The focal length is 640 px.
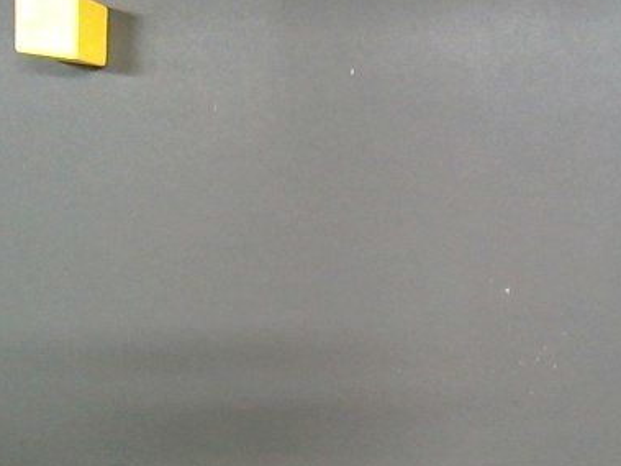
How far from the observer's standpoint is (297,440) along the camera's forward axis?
612 millimetres

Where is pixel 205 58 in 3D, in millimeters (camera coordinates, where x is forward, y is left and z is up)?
(579, 88, 149)

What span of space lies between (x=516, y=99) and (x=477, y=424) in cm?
30.3

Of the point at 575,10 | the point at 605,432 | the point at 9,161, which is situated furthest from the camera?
the point at 9,161

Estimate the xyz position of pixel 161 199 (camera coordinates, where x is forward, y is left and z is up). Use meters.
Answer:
(0.601, 0.133, 0.029)

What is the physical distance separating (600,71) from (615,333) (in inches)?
9.26

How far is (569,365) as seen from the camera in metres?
0.562

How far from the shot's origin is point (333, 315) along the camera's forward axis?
1.937ft

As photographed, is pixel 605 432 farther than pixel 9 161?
No

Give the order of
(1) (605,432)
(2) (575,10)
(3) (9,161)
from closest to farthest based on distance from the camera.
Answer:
1. (2) (575,10)
2. (1) (605,432)
3. (3) (9,161)

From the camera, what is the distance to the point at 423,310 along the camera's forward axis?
577 mm

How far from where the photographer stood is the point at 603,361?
0.557 metres

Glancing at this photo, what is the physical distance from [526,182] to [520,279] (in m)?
0.088

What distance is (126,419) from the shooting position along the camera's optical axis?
2.085 ft

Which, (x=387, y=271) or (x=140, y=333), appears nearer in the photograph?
(x=387, y=271)

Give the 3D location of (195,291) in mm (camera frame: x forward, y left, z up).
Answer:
(607, 105, -55)

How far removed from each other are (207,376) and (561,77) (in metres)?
0.423

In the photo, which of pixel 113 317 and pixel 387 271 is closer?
pixel 387 271

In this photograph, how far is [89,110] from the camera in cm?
60.1

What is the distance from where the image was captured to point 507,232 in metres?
0.557

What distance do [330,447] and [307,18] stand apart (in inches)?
15.49

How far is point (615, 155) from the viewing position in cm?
53.4

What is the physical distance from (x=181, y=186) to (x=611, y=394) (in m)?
0.445
